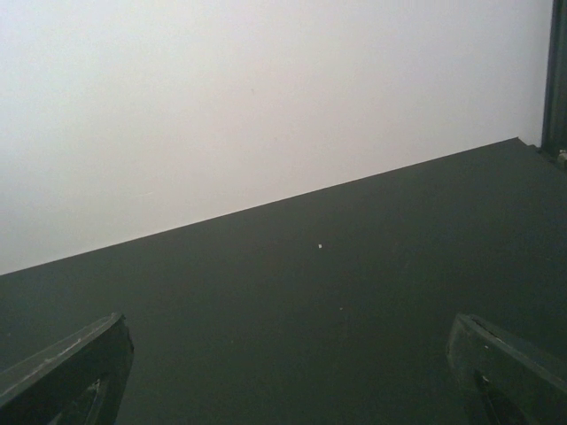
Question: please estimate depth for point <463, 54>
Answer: Its depth is about 0.452 meters.

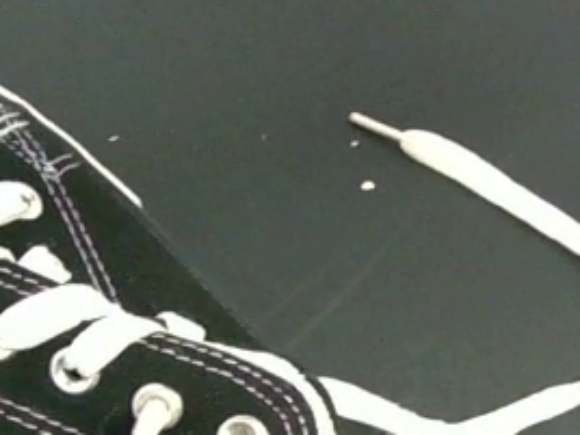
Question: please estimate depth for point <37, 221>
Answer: Its depth is about 0.193 meters.

